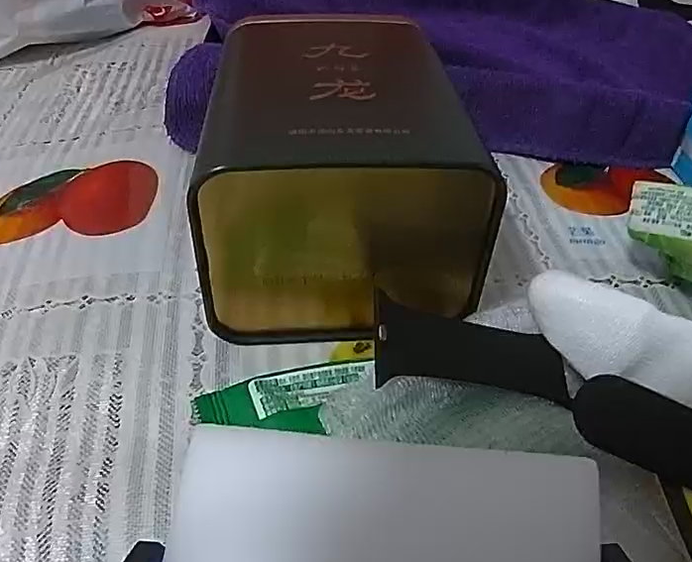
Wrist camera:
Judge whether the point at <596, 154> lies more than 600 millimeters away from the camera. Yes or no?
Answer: no
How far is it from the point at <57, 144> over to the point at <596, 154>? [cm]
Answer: around 26.0 centimeters
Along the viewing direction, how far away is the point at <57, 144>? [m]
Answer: around 0.273 meters
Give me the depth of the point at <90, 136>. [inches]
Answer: around 11.0 inches
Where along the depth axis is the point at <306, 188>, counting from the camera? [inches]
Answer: around 5.8 inches
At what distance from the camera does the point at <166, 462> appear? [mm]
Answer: around 150 millimeters
